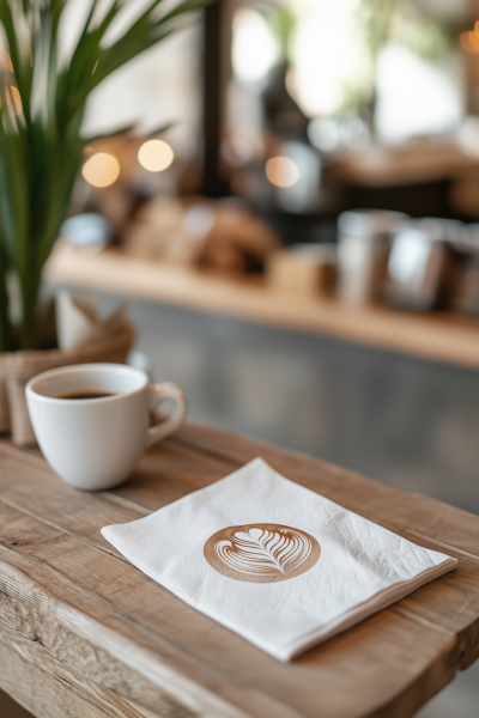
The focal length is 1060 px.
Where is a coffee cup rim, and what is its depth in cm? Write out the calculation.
Location: (86, 370)
Edge pixels: (25, 387), (147, 377)
Apparent size = sqrt((147 - 25)^2 + (387 - 377)^2) = 122 px
Real size ≈ 8.7 cm
Distance = focal length * real size / apparent size = 1060 * 8.7 / 122 = 75.6 cm
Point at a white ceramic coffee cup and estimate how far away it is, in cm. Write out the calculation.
Location: (98, 421)
Edge pixels: (34, 429), (186, 409)
Apparent size = sqrt((186 - 34)^2 + (429 - 409)^2) = 153 px
Real size ≈ 10.3 cm
Distance = focal length * real size / apparent size = 1060 * 10.3 / 153 = 71.4 cm
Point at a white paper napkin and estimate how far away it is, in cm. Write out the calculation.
Location: (274, 559)
Edge pixels: (102, 533), (452, 569)
Apparent size = sqrt((452 - 102)^2 + (569 - 533)^2) = 352 px
Real size ≈ 20.7 cm
Distance = focal length * real size / apparent size = 1060 * 20.7 / 352 = 62.3 cm
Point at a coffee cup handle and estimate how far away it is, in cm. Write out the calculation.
Location: (175, 414)
Edge pixels: (151, 445), (173, 384)
Apparent size = sqrt((173 - 151)^2 + (445 - 384)^2) = 65 px
Real size ≈ 4.7 cm
Distance = focal length * real size / apparent size = 1060 * 4.7 / 65 = 76.6 cm
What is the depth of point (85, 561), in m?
0.637
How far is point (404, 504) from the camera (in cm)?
71.5
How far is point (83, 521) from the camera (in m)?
0.684
